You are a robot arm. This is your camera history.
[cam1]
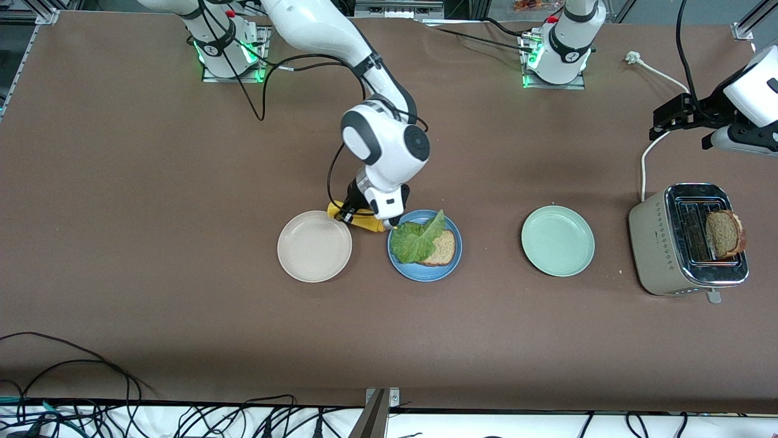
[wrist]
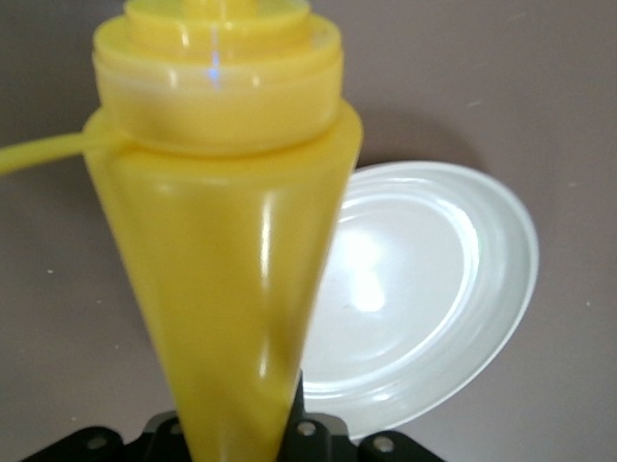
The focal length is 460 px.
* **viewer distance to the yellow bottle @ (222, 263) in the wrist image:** 12.5 centimetres
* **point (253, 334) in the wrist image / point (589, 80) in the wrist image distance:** 23.1 centimetres
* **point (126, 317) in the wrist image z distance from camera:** 23.3 centimetres
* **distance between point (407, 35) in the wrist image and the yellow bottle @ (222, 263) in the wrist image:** 13.6 centimetres
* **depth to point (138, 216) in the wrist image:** 12.1 centimetres
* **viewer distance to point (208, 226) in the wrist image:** 12.5 centimetres
